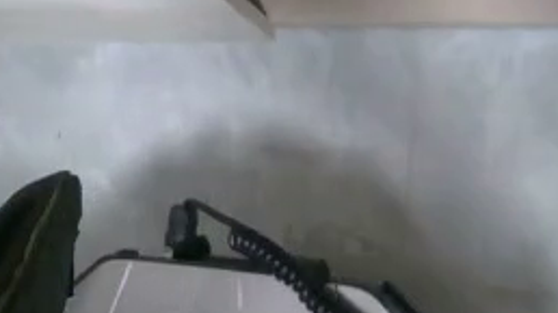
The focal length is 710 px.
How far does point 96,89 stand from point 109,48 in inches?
2.12

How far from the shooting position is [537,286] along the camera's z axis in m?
0.70

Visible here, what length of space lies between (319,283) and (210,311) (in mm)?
94

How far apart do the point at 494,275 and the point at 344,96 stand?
0.828ft

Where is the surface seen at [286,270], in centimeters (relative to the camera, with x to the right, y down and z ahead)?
(0.6, 8.7, 52.8)

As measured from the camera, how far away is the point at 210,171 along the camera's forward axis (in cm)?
83.8

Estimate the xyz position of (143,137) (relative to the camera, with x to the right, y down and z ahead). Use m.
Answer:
(-0.164, -0.022, 0.872)

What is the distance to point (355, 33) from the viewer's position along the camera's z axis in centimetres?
79.4

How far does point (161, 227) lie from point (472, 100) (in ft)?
1.28

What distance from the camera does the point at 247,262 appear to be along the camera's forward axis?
55.5cm

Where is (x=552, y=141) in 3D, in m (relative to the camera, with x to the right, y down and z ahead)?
(0.277, -0.015, 0.711)

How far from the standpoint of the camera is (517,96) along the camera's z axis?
728 mm

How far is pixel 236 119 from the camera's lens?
834mm

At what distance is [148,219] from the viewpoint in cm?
85.9

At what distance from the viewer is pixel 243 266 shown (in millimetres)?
552

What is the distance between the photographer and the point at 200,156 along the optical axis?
0.84 metres

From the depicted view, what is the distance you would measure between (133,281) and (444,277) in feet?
1.09

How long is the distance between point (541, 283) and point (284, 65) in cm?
36.9
